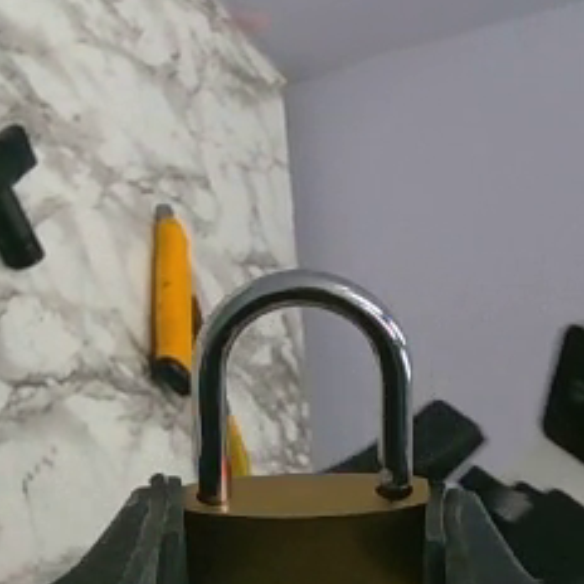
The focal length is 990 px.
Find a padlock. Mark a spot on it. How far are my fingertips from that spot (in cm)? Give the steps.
Where the fingertips would meet: pixel (316, 512), depth ≈ 14.9 cm
Padlock: pixel (305, 565), depth ≈ 13.7 cm
Ahead = object depth - fingertip depth = 13.7 - 14.9 = -1.2 cm
Right of the fingertips ≈ -0.1 cm
Down from the fingertips ≈ 0.6 cm
Straight-line distance = √(ahead² + right² + down²) = √((-1.2)² + (-0.1)² + 0.6²) = 1.3 cm
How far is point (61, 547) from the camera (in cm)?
53.0
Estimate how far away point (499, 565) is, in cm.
10.9
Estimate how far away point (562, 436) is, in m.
0.311
